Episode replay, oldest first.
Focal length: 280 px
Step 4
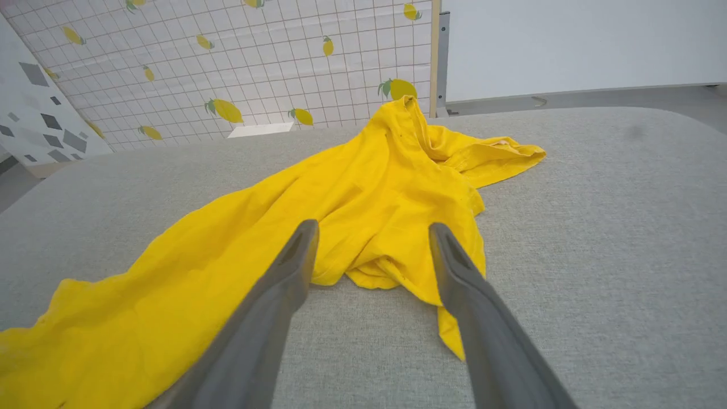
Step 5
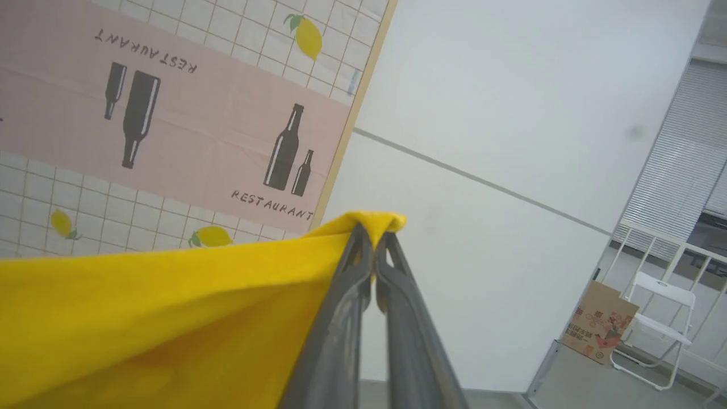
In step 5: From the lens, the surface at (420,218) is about 90.0 cm away.
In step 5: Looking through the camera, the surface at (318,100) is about 63.9 cm away.
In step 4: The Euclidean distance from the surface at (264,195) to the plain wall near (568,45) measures 113.3 cm.
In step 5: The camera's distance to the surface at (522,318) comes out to 109.9 cm.
